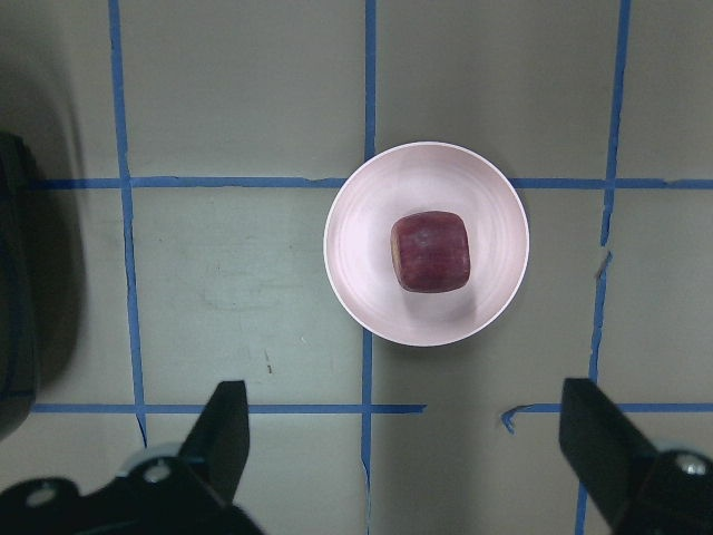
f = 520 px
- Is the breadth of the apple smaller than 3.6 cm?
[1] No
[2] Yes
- 1
